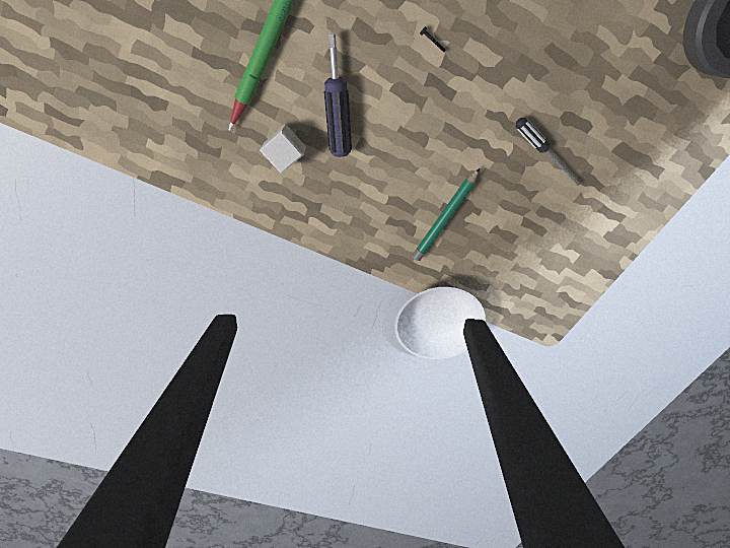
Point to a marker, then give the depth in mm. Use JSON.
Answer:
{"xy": [261, 57], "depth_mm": 379}

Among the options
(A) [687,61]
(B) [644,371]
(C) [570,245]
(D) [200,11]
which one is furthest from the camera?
(B) [644,371]

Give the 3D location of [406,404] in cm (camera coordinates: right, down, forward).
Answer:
(5.7, 18.0, 62.0)

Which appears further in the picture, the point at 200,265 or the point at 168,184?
the point at 200,265

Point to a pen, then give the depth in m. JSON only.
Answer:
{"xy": [445, 216], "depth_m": 0.463}

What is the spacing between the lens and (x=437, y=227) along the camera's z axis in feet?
1.541

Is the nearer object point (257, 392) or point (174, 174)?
point (174, 174)

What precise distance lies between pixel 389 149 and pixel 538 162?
14.9 centimetres

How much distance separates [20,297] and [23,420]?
0.216m

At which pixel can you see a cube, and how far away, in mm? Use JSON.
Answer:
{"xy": [283, 148], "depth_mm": 405}

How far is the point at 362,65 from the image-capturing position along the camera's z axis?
397 mm

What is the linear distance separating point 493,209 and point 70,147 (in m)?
0.420

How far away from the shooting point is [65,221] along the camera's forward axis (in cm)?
46.8

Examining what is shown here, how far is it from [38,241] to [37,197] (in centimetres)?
5.2

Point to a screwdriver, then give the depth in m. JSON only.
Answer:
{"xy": [337, 108], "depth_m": 0.396}

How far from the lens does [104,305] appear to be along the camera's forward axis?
0.524 m

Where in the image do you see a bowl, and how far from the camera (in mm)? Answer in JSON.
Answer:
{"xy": [436, 322], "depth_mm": 542}

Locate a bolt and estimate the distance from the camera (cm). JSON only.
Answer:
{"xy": [432, 39], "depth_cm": 38.3}

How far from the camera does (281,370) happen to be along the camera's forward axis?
583 mm

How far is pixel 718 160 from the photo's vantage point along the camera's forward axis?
45.0 cm

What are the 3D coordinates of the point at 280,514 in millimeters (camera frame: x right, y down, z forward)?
(-364, 1031, 1935)

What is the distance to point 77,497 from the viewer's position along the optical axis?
184.2cm

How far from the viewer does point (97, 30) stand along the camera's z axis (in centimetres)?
37.9
